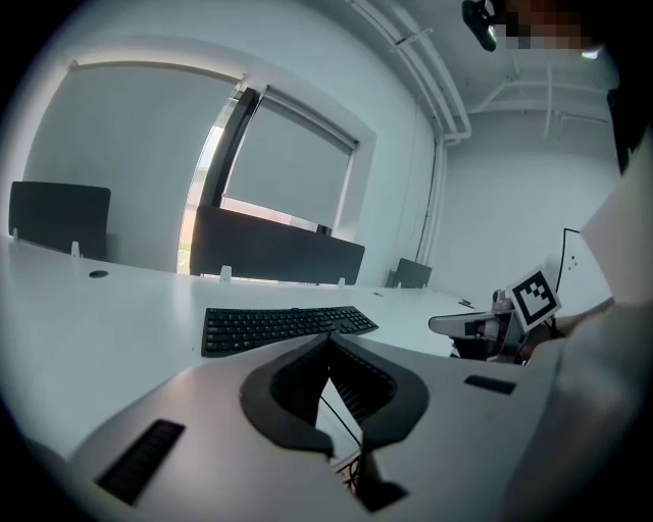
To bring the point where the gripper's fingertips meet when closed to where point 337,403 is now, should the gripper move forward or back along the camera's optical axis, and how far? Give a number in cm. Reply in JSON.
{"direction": "forward", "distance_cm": 6.8}

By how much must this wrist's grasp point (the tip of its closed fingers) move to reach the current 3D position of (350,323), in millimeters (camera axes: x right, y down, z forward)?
(57, 123, 301)

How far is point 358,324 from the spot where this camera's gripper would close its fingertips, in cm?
33.8

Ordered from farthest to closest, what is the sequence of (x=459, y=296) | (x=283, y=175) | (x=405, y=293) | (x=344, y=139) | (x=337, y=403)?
(x=459, y=296) → (x=405, y=293) → (x=344, y=139) → (x=283, y=175) → (x=337, y=403)

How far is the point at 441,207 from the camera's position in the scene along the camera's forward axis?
4.941 feet

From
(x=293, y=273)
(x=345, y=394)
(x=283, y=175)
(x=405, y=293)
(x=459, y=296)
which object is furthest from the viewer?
(x=459, y=296)

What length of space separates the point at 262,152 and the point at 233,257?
575 millimetres

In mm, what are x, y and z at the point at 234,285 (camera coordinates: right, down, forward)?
(-317, 86, 477)

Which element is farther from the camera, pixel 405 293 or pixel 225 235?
pixel 405 293

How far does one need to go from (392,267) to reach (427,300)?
38.9 cm

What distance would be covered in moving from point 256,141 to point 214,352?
2.939 feet

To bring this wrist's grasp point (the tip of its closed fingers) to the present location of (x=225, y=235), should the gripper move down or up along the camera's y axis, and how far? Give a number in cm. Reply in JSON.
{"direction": "up", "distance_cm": 14.1}

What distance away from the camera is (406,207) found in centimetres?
119.4

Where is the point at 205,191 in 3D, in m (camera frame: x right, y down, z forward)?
(-0.577, -0.333, 0.585)

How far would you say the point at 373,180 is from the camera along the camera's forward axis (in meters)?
0.890

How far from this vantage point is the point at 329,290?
72.0cm

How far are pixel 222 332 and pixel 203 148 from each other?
753 millimetres

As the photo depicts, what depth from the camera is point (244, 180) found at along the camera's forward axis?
25.88 inches

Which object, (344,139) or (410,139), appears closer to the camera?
(344,139)

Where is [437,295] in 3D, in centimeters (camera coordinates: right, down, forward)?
(105.8, 33.1, 128.2)

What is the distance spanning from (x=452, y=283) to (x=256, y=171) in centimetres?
203.4

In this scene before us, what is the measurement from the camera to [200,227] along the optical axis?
0.413 meters

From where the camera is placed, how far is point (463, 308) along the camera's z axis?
97.8 centimetres

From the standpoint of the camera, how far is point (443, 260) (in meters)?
1.527

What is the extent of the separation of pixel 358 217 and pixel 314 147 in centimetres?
51.5

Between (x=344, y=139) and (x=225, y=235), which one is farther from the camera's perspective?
(x=344, y=139)

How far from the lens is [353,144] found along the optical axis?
93.7 cm
